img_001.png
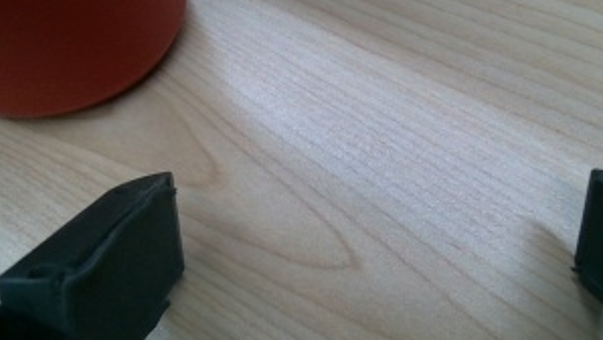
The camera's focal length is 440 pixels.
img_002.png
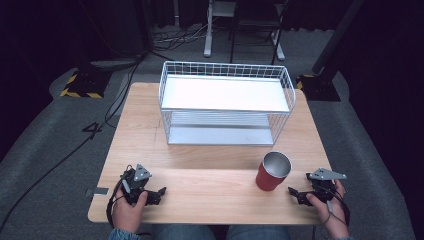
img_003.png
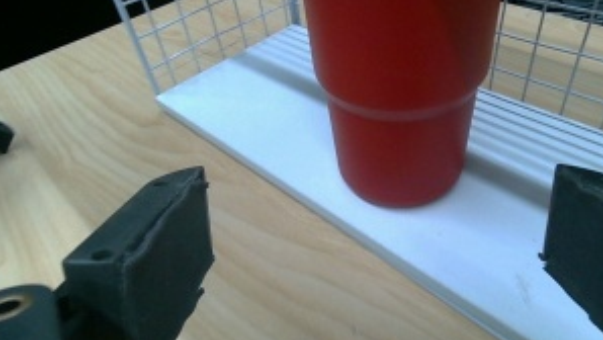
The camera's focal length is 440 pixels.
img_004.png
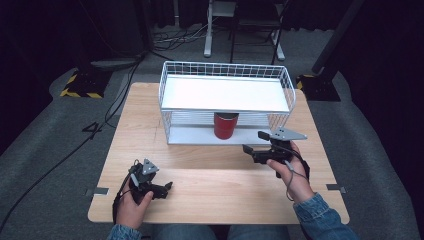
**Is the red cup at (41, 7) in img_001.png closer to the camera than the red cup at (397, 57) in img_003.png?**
yes

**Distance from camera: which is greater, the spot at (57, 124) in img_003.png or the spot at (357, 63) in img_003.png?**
spot at (57, 124) in img_003.png

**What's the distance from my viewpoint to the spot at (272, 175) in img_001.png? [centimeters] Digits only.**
10.9

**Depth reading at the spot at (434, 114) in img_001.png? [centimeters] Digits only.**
11.4

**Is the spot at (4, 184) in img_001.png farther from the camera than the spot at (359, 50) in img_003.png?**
no

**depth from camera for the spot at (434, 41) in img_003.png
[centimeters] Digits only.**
16.4

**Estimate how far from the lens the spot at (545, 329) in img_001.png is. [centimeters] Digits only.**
8.9

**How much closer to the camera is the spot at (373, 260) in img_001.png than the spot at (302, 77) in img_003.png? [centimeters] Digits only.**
25.7

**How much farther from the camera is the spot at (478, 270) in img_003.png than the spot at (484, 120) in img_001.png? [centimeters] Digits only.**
9.4

